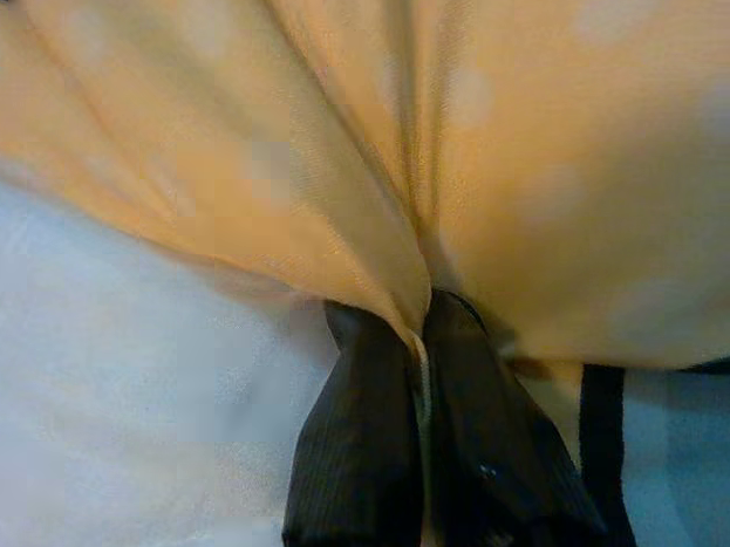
<question>how far is it the spot at (709, 446) to the spot at (502, 330)
(in centimetres) Just the number.</question>
<answer>4.1</answer>
<question>distance between the spot at (410, 535) and the spot at (244, 326) (centimetres)? Just the number.</question>
<answer>5.1</answer>
<question>Report the depth value at the spot at (709, 446). (in centimetres) Just the number.</question>
<answer>8.2</answer>
<question>Tell me the distance from the camera to the spot at (244, 326). (in centimetres) Just the number.</question>
<answer>9.8</answer>
<question>The spot at (410, 332) — depth (centimetres)? Just the number.</question>
<answer>7.2</answer>
<question>Are the camera and the spot at (410, 535) less than 10 cm apart? Answer yes or no.</question>
<answer>Yes</answer>
<question>The spot at (454, 213) is how far from the camera (centimetres)? Just the number.</question>
<answer>8.0</answer>
<question>What's the z-distance of the spot at (502, 330) from the camera (centimetres)? Just the number.</question>
<answer>8.6</answer>
